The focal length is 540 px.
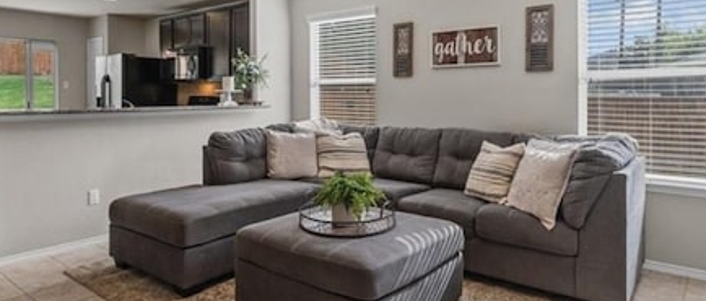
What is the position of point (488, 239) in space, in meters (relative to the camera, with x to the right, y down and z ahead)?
(0.79, 0.52, 3.18)

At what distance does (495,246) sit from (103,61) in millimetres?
6054

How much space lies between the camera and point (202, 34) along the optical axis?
253 inches

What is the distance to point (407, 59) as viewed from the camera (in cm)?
474

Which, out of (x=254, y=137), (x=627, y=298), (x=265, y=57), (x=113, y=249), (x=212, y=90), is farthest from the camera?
(x=212, y=90)

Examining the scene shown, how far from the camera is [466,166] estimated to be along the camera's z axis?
388 cm

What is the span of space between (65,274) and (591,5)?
12.8ft

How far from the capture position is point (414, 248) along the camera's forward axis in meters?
2.43

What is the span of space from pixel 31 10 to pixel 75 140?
4527 mm

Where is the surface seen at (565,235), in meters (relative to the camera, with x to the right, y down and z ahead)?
(1.12, 0.45, 2.91)

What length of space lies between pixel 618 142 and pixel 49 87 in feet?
24.9

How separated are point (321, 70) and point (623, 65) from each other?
2805 mm

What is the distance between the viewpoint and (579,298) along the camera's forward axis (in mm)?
2913

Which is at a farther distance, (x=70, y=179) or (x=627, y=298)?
(x=70, y=179)

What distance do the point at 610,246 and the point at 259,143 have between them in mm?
2535

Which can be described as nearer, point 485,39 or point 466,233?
point 466,233

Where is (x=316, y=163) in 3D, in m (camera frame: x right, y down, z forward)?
(-0.30, 0.10, 4.29)

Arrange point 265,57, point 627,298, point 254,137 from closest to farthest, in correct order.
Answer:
point 627,298 → point 254,137 → point 265,57

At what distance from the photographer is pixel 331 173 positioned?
425cm

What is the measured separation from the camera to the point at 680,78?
3.49 metres

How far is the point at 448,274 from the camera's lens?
2.69 meters

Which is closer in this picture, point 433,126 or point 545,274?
point 545,274

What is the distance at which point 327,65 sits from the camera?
17.8ft
